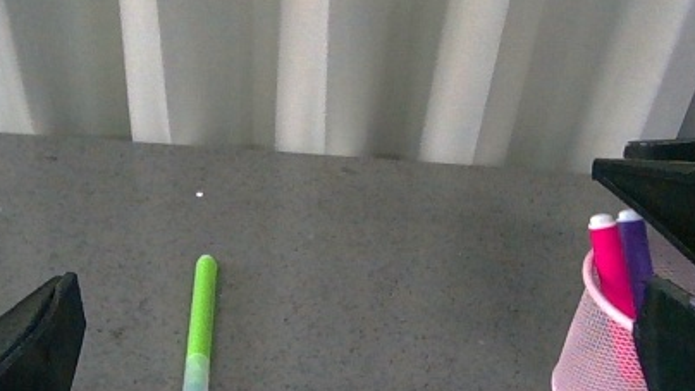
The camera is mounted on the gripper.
1. In this image, how far are the gripper's fingertips from the cup at column 602, row 381? Round it.
approximately 0.35 meters
